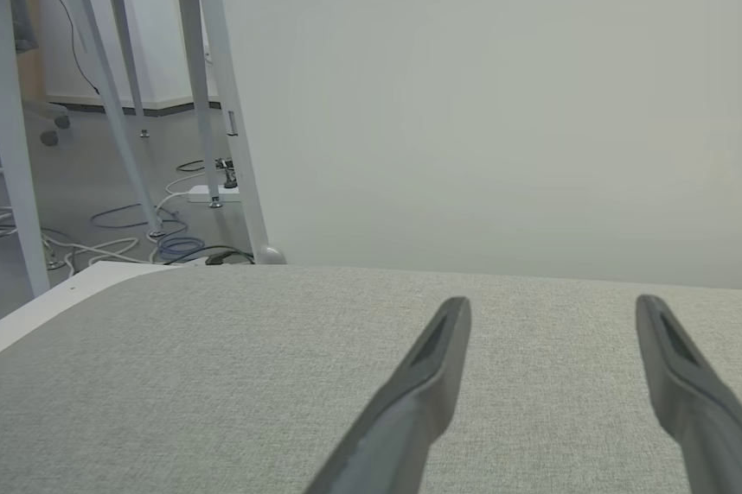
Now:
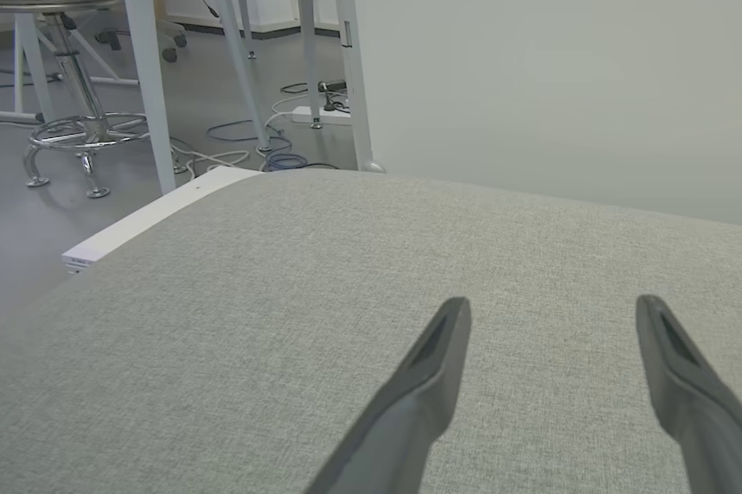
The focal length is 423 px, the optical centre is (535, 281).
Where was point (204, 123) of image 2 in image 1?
[87, 210]
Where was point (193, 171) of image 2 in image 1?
[72, 265]
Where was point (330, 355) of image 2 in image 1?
[192, 489]
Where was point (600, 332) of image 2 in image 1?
[483, 420]
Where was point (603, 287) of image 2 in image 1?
[488, 369]
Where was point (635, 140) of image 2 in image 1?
[530, 208]
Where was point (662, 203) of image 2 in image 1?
[564, 263]
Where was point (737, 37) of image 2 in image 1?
[606, 114]
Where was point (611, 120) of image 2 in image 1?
[505, 191]
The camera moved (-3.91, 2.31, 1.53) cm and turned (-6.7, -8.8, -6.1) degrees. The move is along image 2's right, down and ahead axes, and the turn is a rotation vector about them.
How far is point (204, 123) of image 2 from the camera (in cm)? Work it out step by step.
In image 1: (87, 210)
Lens distortion: too large to triangulate
Depth by eye ≈ 139.3 cm
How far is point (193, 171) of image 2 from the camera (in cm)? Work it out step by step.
In image 1: (72, 265)
Lens distortion: too large to triangulate
Depth by eye ≈ 111.2 cm
